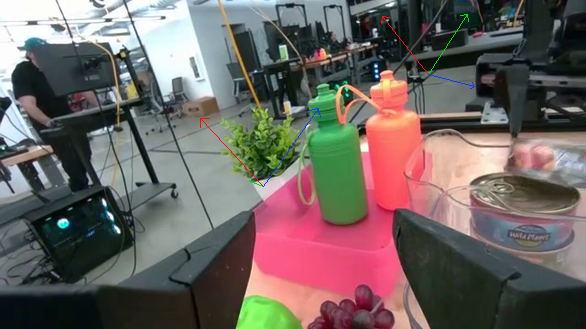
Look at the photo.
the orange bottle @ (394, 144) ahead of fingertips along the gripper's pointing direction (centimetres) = 28.1
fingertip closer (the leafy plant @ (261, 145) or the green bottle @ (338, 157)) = green bottle
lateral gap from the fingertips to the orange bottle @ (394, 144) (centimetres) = right by 12.0
